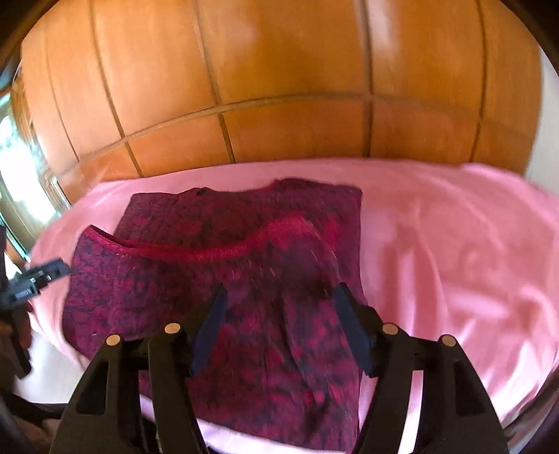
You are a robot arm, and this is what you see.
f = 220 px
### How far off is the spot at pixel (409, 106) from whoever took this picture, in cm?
38.7 cm

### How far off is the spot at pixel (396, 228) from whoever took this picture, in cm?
28.8 cm

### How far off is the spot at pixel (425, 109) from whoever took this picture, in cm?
37.7 cm

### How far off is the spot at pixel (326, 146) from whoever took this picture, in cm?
51.1 cm

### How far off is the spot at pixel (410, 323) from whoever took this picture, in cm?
18.4 cm

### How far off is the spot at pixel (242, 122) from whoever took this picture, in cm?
48.6 cm

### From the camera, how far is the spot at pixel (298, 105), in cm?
44.6 cm

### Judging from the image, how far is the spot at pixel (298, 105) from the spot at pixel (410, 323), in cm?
48.3 cm

